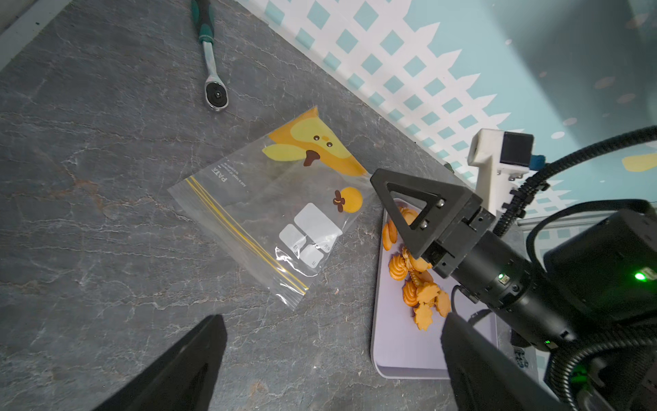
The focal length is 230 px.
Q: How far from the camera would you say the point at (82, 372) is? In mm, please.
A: About 186 mm.
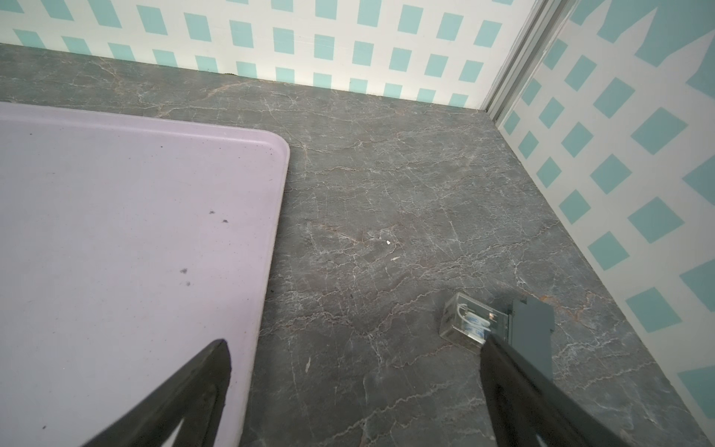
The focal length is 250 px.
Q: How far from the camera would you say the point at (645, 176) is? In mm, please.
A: About 240 mm.
